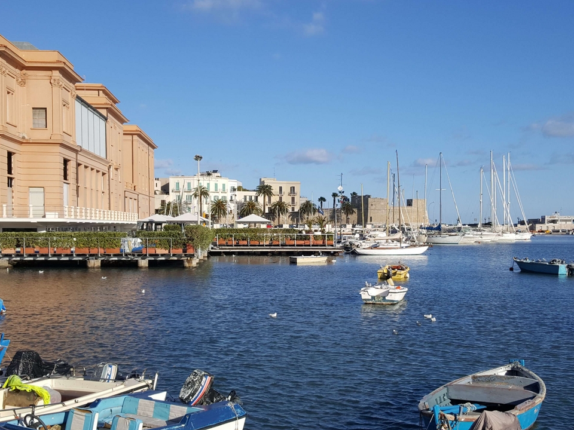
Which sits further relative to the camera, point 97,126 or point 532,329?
point 97,126

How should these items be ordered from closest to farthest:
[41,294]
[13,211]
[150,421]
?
1. [150,421]
2. [41,294]
3. [13,211]

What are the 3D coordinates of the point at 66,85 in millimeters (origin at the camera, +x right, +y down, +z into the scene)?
(-21675, -12691, 62033)

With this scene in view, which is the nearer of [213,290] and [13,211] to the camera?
[213,290]

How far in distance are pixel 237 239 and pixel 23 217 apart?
28.2m

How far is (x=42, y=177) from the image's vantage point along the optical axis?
5860 centimetres

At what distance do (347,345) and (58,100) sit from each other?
45791mm

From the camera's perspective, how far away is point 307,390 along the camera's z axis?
18.4m

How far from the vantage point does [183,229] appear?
63449 mm

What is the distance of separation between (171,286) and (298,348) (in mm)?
21212

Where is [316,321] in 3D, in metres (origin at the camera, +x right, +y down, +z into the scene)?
(1.44, 5.17, 30.67)

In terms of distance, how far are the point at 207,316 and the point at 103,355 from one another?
9.57 m

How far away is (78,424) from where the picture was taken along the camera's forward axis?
12.4m

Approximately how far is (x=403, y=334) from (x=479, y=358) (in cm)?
506

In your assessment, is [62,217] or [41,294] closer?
[41,294]

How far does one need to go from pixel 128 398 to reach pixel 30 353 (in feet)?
13.9

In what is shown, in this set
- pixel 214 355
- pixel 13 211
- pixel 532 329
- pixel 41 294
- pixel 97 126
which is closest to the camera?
pixel 214 355

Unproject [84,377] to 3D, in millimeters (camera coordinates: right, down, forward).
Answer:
(-5212, 4196, 16167)

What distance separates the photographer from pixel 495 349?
24444 mm

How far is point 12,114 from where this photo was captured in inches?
2295

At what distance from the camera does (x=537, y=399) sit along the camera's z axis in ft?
49.5

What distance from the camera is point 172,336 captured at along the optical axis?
25909mm

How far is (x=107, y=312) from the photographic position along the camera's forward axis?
31.8m
